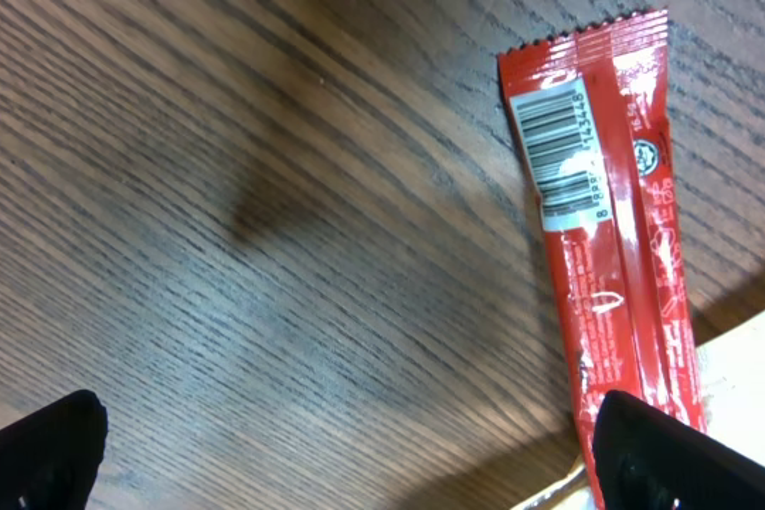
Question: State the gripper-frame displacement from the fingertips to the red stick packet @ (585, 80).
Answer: Right by 5.5 centimetres, up by 6.3 centimetres, forward by 3.8 centimetres.

